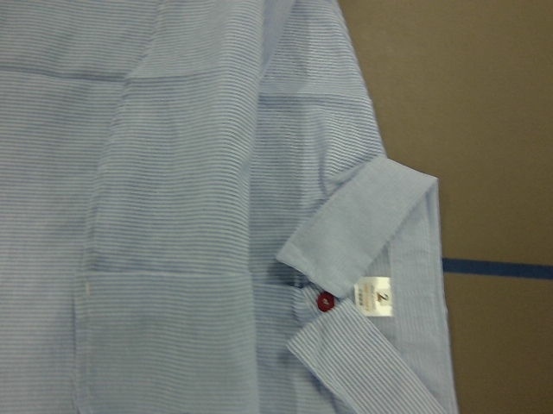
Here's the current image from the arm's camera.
Measured from the camera, the spot at (x=344, y=367) is 24.7 centimeters away.
The camera sees the spot at (x=316, y=323) at a depth of 25.1 centimeters.
The camera's distance to the spot at (x=37, y=400) comes out to 23.6 centimeters.
Comparing how far the spot at (x=15, y=390) and the spot at (x=344, y=15) are from the camera, the farther is the spot at (x=344, y=15).
The 3D distance between the spot at (x=15, y=390) and the spot at (x=344, y=367) comes to 19.8 centimeters.
The depth at the spot at (x=13, y=283) is 24.8 centimeters.
The distance between the lens and the spot at (x=403, y=235) is 26.9 centimeters.
